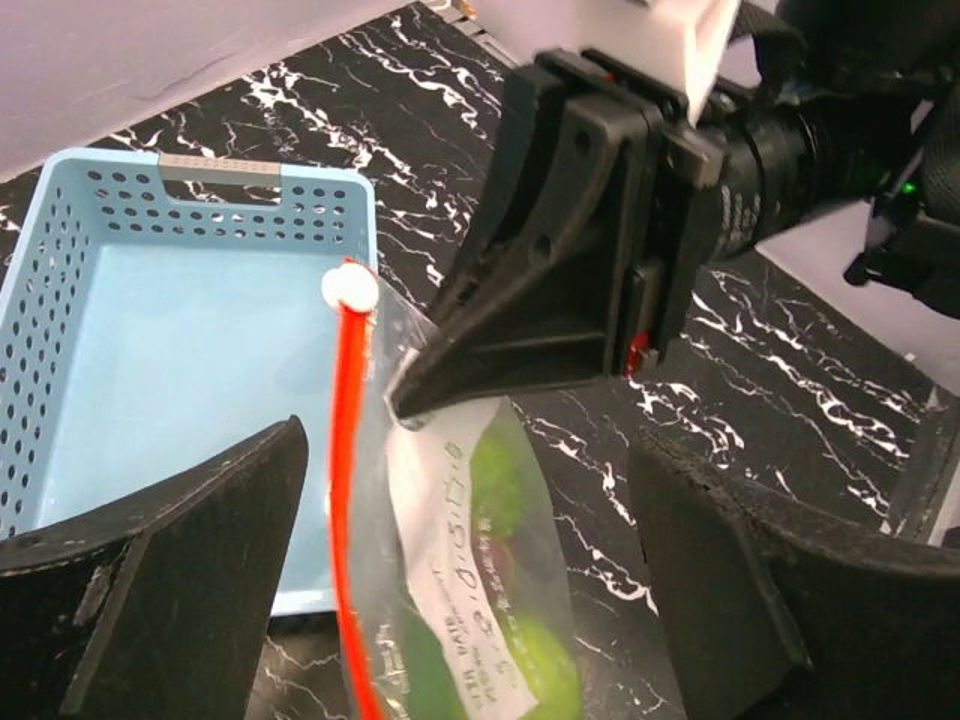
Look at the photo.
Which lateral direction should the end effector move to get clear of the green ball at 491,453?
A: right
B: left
B
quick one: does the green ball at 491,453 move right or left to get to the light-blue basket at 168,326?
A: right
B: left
B
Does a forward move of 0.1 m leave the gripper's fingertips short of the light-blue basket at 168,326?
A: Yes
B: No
A
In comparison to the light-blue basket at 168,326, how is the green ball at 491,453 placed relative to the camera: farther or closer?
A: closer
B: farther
A
